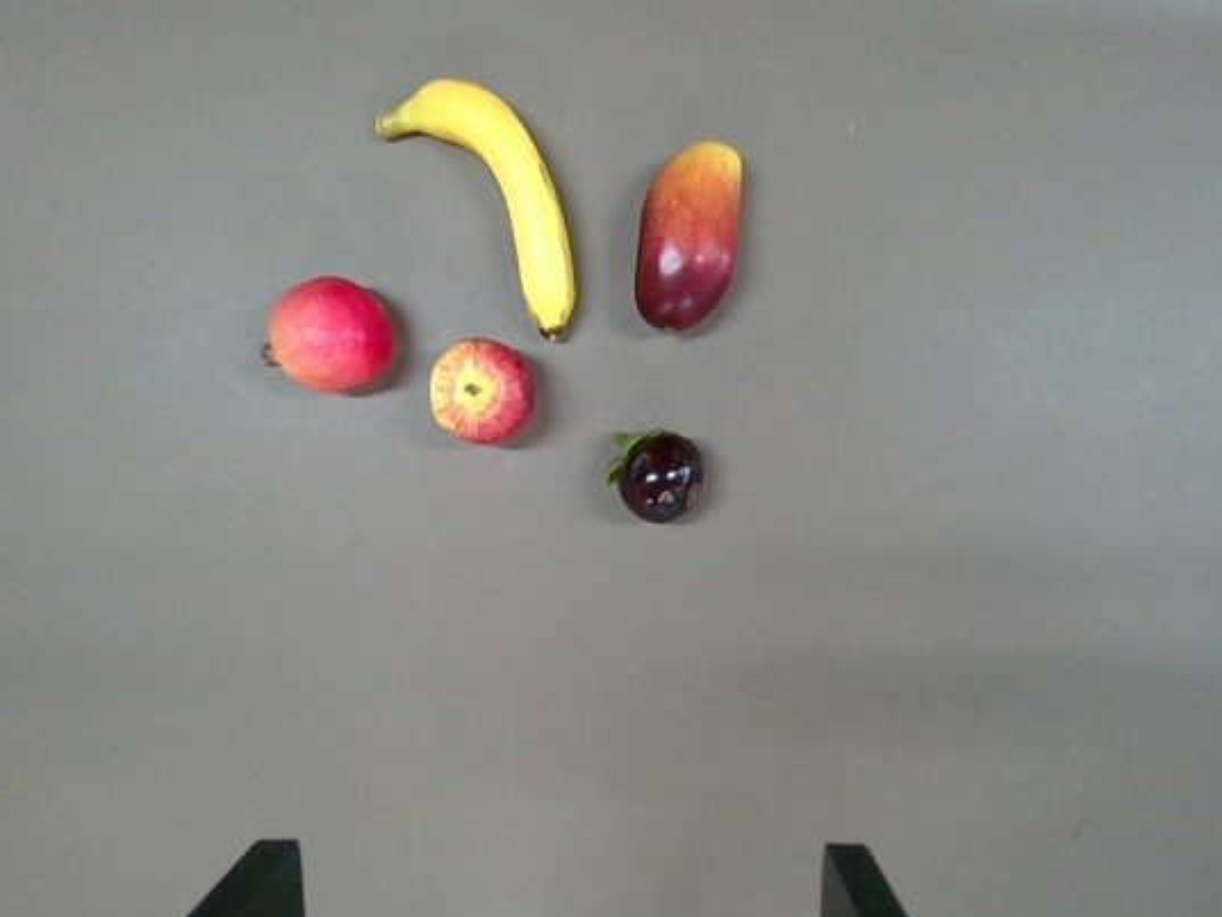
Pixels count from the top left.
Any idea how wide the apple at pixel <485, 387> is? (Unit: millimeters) Best guess: 68 millimeters.
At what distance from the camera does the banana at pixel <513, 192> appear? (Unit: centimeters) 57.6 centimeters or so.
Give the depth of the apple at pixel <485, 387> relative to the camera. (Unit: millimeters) Approximately 571 millimeters.
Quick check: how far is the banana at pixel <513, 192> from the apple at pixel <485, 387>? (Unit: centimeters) That's roughly 13.1 centimeters.
